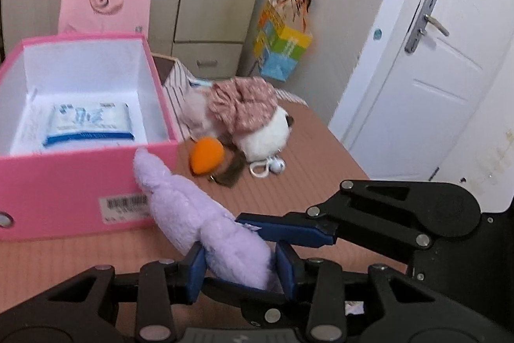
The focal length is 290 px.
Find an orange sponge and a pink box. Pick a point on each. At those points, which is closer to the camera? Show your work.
Orange sponge: pixel (208, 151), depth ≈ 35.6 cm
Pink box: pixel (23, 188), depth ≈ 19.2 cm
Compare the depths: 19.2 < 35.6
Closer: pink box
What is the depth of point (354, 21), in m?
0.720
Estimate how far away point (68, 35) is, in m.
0.354
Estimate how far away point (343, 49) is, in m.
0.782
